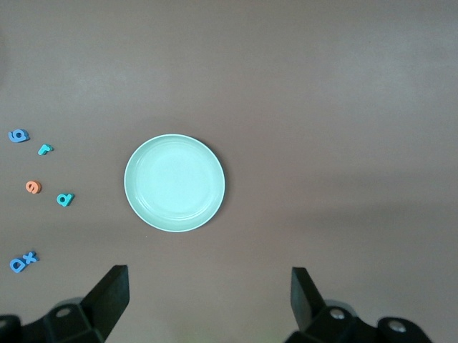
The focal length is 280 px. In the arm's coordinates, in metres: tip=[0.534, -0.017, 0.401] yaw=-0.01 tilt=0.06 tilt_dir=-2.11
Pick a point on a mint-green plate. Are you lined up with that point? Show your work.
Mint-green plate: pixel (174, 175)
Where the gripper would land: (229, 168)
Gap right in the image ≈ -0.113 m
Gap up in the image ≈ -0.012 m
Image right, in the arm's axes = (cos(yaw), sin(yaw)) = (cos(-0.01), sin(-0.01)) = (1.000, -0.010)
Image up, in the arm's axes = (-sin(yaw), cos(yaw)) = (0.010, 1.000)
Move = gap right * image right + gap up * image up = -0.113 * (1.000, -0.010) + (-0.012) * (0.010, 1.000) = (-0.113, -0.011) m
Target = tip + move = (0.534, -0.017) + (-0.113, -0.011) = (0.421, -0.028) m
Distance to move = sqrt((-0.113)^2 + (-0.011)^2) = 0.114 m
Lined up (within 0.02 m)? 0.114 >= 0.02, so no
